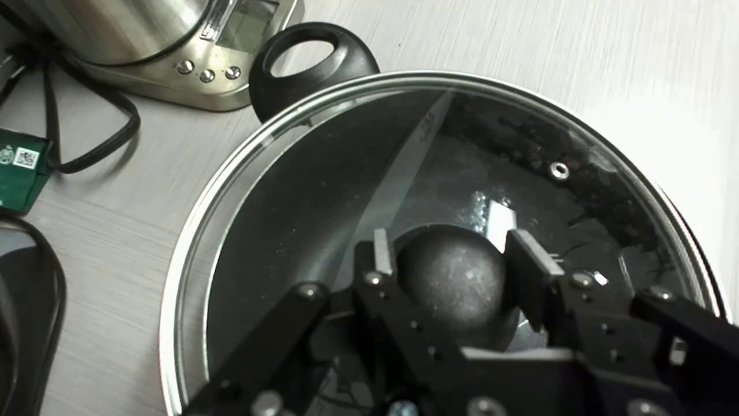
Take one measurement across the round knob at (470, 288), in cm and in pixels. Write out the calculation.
Real size: about 5.3 cm
Edge pixels: (407, 233), (515, 328)
Size in pixels = sqrt((515 - 407)^2 + (328 - 233)^2) = 144 px
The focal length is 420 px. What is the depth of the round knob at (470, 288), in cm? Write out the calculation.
Distance = focal length * real size / size in pixels = 420 * 5.3 / 144 = 15.5 cm
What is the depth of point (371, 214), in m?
0.221
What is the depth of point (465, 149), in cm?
22.6
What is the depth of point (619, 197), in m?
0.208
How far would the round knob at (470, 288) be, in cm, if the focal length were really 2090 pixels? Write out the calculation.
Distance = focal length * real size / size in pixels = 2090 * 5.3 / 144 = 76.9 cm
